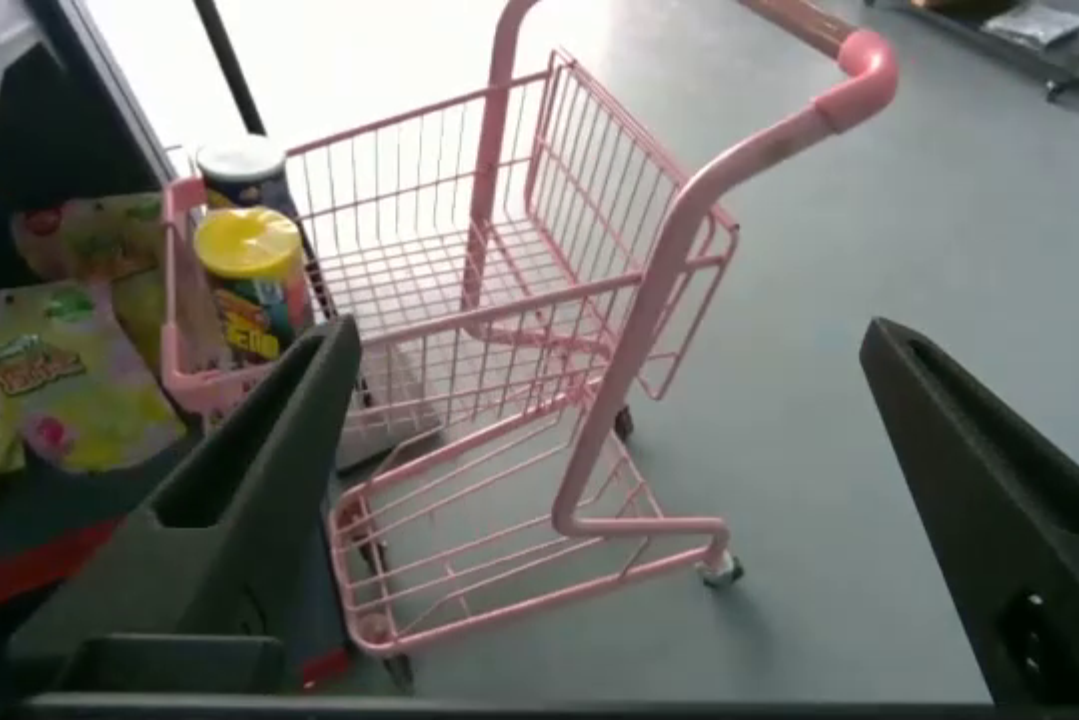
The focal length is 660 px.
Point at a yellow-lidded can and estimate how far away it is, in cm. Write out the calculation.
Location: (246, 237)
Opposite edges: (213, 295), (303, 264)
Apparent size = √((303 − 213)² + (295 − 264)²) = 95 px
Real size ≈ 6.9 cm
Depth = focal length × real size ÷ apparent size = 660 × 6.9 ÷ 95 = 47.9 cm
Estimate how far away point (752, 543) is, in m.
1.25
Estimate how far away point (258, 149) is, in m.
0.54
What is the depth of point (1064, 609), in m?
0.07
